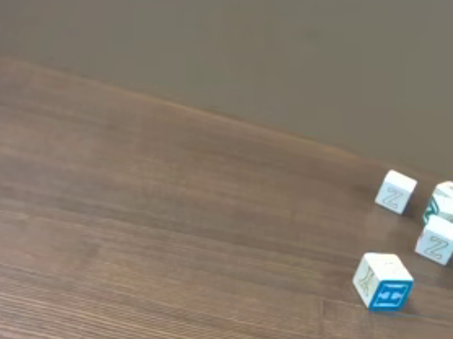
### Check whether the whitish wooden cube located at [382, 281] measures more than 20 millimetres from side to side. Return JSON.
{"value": true}

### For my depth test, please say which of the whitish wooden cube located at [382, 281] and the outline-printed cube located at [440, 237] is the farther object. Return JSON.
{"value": "outline-printed cube"}

